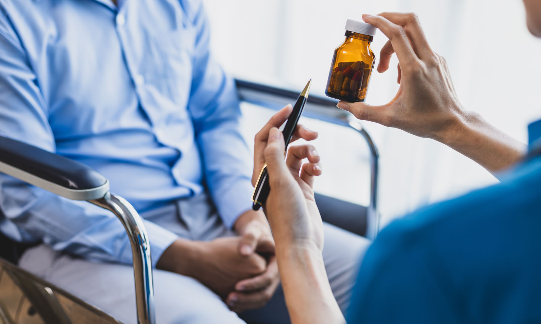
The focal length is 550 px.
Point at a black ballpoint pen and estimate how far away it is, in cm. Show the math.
Pixel: (287, 137)
Opposite edges: (252, 208), (311, 79)
Apparent span = sqrt((311 - 252)**2 + (208 - 79)**2) = 142 px
Real span ~ 13.2 cm
Distance = focal length * real span / apparent span = 550 * 13.2 / 142 = 51.1 cm
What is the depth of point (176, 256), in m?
0.66
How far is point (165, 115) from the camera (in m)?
0.78
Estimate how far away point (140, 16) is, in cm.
76.5
